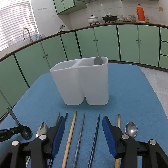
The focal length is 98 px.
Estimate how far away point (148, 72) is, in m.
1.25
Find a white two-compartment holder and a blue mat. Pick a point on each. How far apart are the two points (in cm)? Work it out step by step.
White two-compartment holder: at (82, 82), depth: about 23.7 cm
Blue mat: at (139, 96), depth: about 26.3 cm
Offset across the image: about 17.6 cm
Depth offset = 26.3 - 23.7 = 2.6 cm
Straight-line distance = sqrt(offset across the image^2 + depth offset^2) = sqrt(17.6^2 + 2.6^2) = 17.8 cm
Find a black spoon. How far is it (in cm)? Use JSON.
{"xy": [23, 130], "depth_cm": 23.2}
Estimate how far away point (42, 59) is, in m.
1.41
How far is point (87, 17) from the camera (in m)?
1.86
